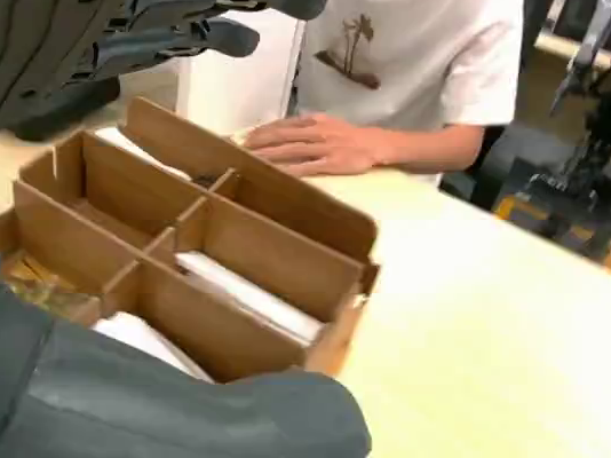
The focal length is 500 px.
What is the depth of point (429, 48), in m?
0.803
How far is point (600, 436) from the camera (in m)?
0.357
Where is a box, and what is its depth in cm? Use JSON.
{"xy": [109, 212], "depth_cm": 32.3}
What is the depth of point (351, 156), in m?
0.602
